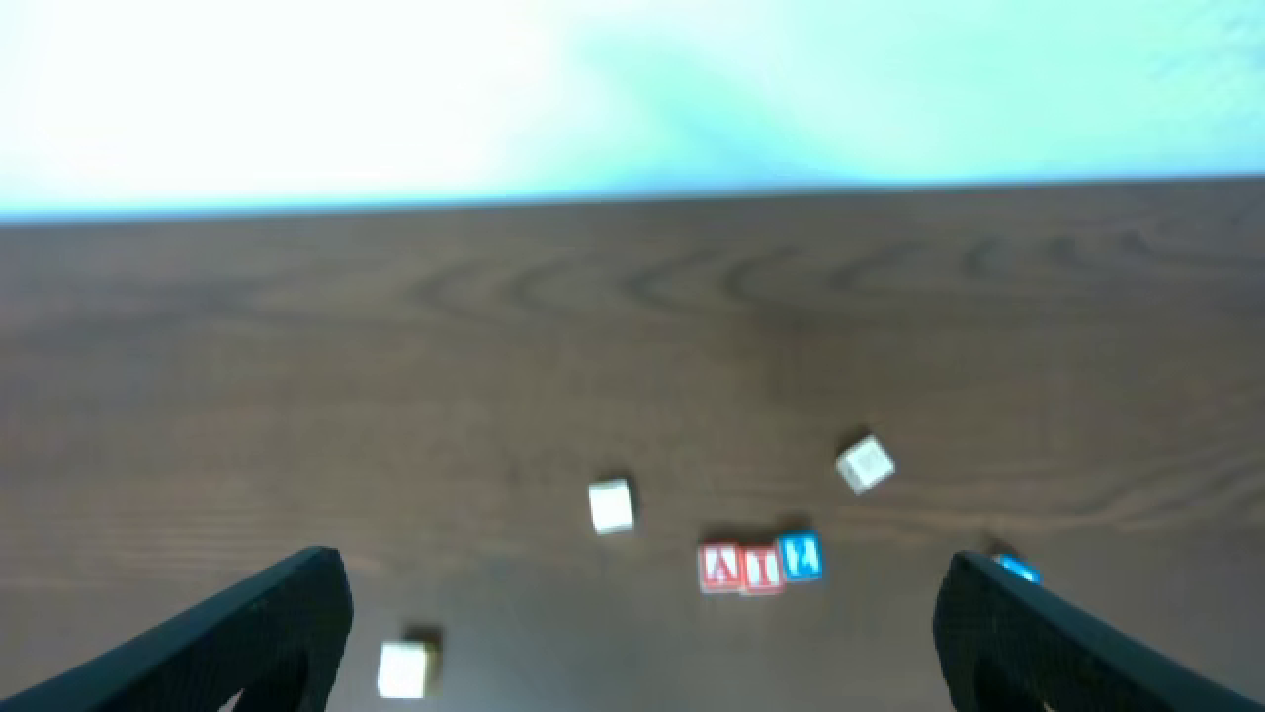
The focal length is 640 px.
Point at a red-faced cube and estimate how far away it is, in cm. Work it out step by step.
Position in the image: (718, 554)
Opposite edges: (718, 545), (721, 592)
Span in pixels = sqrt((721 - 718)**2 + (592 - 545)**2) = 47 px
Actual span ~ 3.5 cm
Depth = focal length * actual span / span in pixels = 640 * 3.5 / 47 = 47.7 cm
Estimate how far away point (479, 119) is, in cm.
57.6
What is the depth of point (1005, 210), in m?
0.660
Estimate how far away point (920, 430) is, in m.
0.564
